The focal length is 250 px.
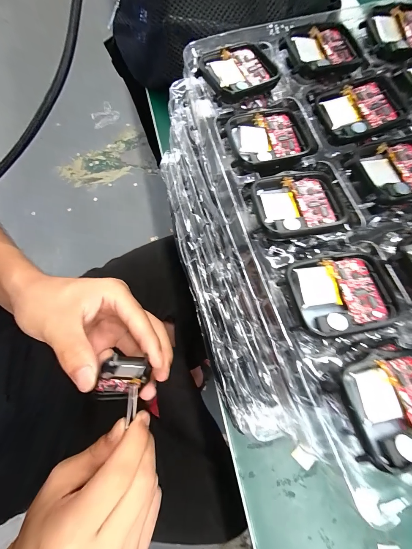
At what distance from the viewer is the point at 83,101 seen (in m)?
1.202

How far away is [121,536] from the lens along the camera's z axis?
0.157 metres

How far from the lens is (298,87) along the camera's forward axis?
0.160m

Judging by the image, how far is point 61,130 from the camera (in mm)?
1207

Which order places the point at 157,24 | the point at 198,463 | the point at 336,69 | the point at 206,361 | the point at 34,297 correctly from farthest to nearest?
the point at 206,361
the point at 198,463
the point at 157,24
the point at 34,297
the point at 336,69

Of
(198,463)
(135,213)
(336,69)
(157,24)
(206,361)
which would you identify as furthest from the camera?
(135,213)

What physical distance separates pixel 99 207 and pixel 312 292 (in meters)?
1.191

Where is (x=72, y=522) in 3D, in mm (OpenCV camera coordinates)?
(-77, 144, 146)

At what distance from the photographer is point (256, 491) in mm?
203

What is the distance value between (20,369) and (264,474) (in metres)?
0.282

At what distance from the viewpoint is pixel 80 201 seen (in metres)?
1.125

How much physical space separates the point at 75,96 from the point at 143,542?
5.103 ft

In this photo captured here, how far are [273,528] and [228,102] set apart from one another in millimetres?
307

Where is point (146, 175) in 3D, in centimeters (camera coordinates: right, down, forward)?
(-26.7, -44.4, 113.1)

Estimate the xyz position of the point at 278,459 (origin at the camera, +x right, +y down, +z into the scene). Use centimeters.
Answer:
(6.0, 15.4, 20.9)

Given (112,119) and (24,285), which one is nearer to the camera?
(24,285)

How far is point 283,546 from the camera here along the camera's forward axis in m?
0.191

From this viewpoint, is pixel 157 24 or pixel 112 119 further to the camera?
pixel 112 119

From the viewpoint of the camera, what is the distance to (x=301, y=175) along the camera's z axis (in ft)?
0.450

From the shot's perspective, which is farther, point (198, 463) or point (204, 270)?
point (198, 463)

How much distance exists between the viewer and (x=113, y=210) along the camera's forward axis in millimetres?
1141

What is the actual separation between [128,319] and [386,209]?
18.2 cm

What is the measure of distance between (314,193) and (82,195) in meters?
1.205
